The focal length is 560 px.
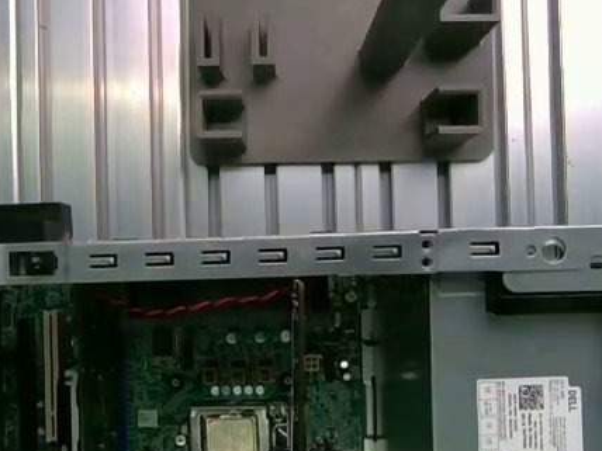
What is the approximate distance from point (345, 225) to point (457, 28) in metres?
0.14

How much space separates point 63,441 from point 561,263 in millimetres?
262

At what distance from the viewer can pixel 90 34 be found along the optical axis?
15.22 inches

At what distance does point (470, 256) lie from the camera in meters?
0.22

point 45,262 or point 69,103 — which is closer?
point 45,262

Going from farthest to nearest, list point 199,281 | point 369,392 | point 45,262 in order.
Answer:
1. point 369,392
2. point 199,281
3. point 45,262

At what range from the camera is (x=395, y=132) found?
0.39m

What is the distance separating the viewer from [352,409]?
1.207ft

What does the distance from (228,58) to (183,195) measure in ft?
0.33

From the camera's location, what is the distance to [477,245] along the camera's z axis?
0.722 ft

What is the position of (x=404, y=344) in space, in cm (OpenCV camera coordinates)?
(5.2, 6.1, 28.3)

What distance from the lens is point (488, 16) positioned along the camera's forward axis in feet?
1.16

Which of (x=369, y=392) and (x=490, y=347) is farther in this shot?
(x=369, y=392)

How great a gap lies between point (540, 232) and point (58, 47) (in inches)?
13.20

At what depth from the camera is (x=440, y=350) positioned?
23.1 cm

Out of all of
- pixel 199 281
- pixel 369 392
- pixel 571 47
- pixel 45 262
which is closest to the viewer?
pixel 45 262

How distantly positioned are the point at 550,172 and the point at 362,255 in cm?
23.5

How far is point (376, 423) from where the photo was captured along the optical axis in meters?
0.37

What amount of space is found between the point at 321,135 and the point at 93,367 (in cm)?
20.9

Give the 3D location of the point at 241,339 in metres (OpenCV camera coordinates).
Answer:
(-0.040, 0.076, 0.367)

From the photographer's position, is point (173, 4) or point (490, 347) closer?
point (490, 347)

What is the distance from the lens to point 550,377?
23.2 centimetres

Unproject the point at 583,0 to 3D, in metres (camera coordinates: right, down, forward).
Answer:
(0.193, -0.154, 0.402)
